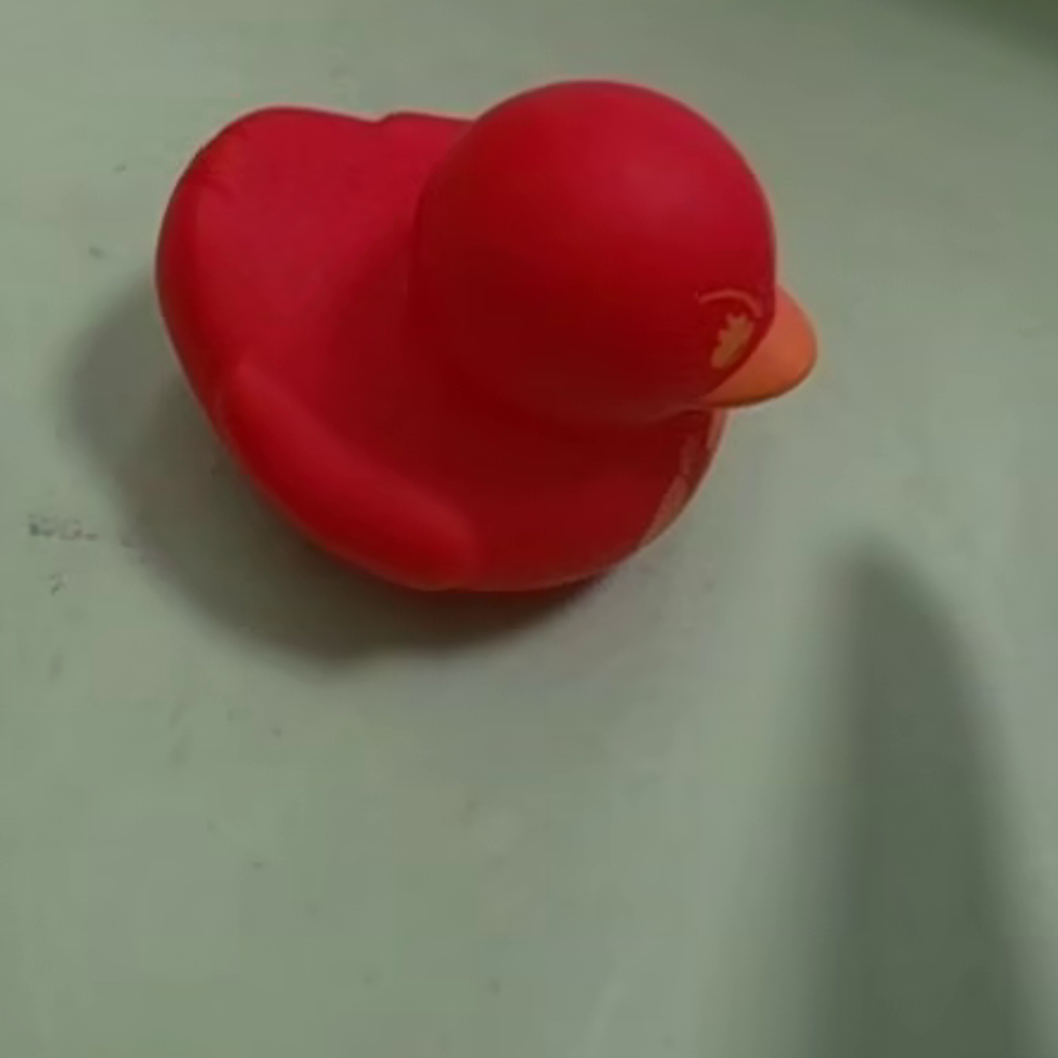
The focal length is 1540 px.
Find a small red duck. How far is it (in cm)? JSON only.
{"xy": [482, 310], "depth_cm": 11.5}
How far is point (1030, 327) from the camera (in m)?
0.16
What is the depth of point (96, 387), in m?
0.14
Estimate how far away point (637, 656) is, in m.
0.14
